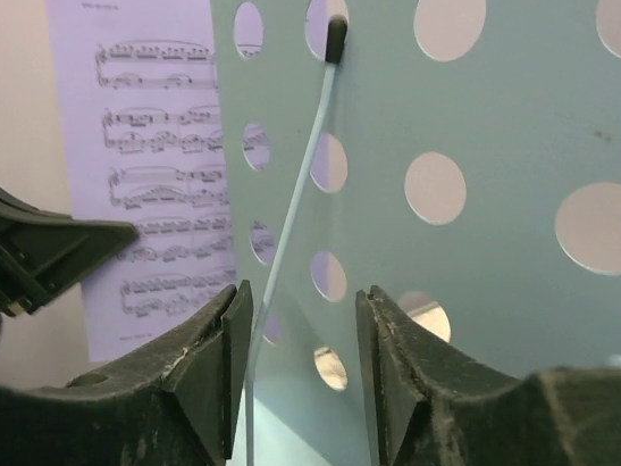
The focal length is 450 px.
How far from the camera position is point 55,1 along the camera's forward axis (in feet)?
1.030

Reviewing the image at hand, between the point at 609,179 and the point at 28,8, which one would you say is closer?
the point at 609,179

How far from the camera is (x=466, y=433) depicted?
0.162 ft

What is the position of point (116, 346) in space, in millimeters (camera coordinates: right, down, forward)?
(-165, 96, 380)

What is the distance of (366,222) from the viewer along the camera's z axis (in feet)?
0.478

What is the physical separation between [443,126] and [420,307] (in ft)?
0.178

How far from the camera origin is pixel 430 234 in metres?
0.127

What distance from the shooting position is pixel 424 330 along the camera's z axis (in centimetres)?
10.0

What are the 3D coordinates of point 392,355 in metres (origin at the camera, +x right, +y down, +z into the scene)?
(0.017, 0.025, 0.091)

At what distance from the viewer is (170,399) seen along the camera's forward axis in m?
0.077

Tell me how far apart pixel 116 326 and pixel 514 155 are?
360 millimetres

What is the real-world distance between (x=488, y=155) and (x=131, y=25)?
0.314 meters

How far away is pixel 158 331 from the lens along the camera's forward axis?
1.270 feet

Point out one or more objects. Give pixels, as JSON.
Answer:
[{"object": "thin wire page-holder", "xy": [293, 213]}]

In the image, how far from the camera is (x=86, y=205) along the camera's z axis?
0.352 m

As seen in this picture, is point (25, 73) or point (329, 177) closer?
point (329, 177)

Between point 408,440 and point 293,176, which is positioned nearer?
point 408,440

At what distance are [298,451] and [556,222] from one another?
0.171m
